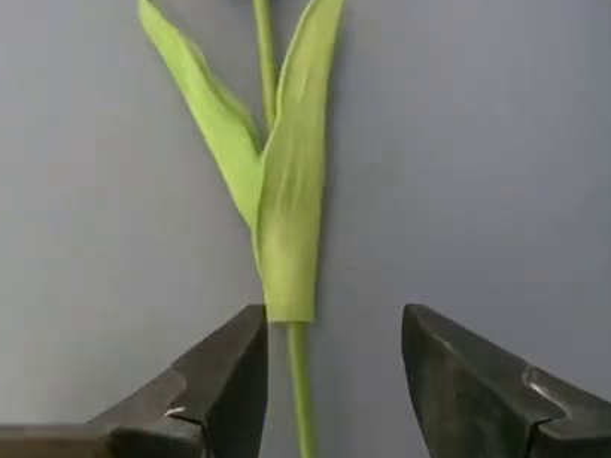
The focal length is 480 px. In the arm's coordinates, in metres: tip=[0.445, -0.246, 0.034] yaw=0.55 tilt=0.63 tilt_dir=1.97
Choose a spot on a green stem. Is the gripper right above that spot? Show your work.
Green stem: at (297, 327)
Where the gripper would land: (317, 338)
Gap right in the image: about -0.006 m
Gap up in the image: about 0.002 m
Image right, in the arm's axes = (cos(yaw), sin(yaw)) = (cos(0.55), sin(0.55)) = (0.853, 0.523)
Image up, in the arm's axes = (-sin(yaw), cos(yaw)) = (-0.523, 0.853)
Move = gap right * image right + gap up * image up = -0.006 * (0.853, 0.523) + 0.002 * (-0.523, 0.853) = (-0.006, -0.001) m
New position = tip + move = (0.445, -0.246) + (-0.006, -0.001) = (0.439, -0.247) m
Length of the move = sqrt((-0.006)^2 + (-0.001)^2) = 0.006 m
Lined up (within 0.02 m)? 0.006 < 0.02, so yes
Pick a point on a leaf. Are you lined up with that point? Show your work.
Leaf: at (294, 155)
Where the gripper would land: (317, 338)
Gap right in the image: about -0.007 m
Gap up in the image: about 0.048 m
Image right, in the arm's axes = (cos(yaw), sin(yaw)) = (cos(0.55), sin(0.55)) = (0.853, 0.523)
Image up, in the arm's axes = (-sin(yaw), cos(yaw)) = (-0.523, 0.853)
Move = gap right * image right + gap up * image up = -0.007 * (0.853, 0.523) + 0.048 * (-0.523, 0.853) = (-0.031, 0.037) m
New position = tip + move = (0.445, -0.246) + (-0.031, 0.037) = (0.414, -0.209) m
Length of the move = sqrt((-0.031)^2 + 0.037^2) = 0.048 m
Lined up (within 0.02 m)? 0.048 >= 0.02, so no
